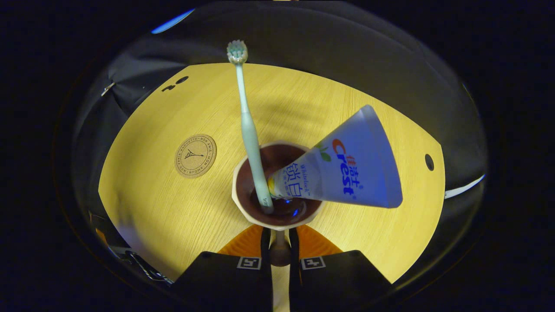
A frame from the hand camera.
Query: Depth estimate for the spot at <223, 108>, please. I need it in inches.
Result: 10.2 in
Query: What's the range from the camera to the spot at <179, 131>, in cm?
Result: 23.9 cm
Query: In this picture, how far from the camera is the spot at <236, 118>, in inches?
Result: 9.7 in
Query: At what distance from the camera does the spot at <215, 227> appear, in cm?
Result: 16.5 cm
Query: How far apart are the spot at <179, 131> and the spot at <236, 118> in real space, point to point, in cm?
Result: 13.3 cm
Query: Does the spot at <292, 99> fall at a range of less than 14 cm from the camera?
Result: no
